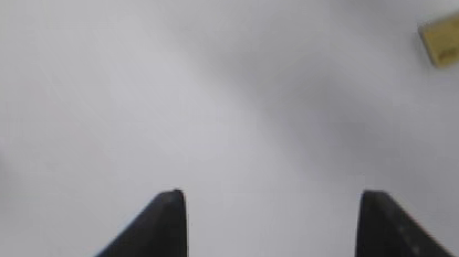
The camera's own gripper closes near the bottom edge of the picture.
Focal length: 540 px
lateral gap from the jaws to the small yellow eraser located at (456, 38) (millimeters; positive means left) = -93
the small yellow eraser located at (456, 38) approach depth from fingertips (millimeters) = 160
